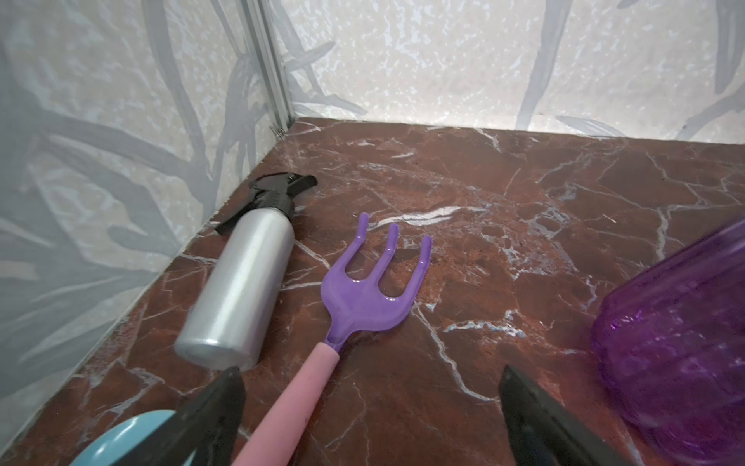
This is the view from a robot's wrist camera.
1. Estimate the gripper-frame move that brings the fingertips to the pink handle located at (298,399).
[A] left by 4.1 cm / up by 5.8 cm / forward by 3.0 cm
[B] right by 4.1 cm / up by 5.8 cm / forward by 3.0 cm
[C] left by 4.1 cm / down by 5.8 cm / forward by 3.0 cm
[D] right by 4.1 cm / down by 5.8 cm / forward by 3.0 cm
C
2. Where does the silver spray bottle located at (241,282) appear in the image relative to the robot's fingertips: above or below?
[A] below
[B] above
B
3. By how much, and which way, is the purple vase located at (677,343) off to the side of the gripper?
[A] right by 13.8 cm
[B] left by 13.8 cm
A
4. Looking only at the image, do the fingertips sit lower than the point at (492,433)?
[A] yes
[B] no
B
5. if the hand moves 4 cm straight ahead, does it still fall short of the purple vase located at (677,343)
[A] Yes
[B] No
B
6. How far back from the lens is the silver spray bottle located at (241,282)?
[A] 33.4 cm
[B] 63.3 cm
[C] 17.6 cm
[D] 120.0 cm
C
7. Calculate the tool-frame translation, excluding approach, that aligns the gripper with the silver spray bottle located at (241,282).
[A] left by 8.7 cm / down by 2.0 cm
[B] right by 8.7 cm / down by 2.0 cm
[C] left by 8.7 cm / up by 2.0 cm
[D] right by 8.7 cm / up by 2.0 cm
A
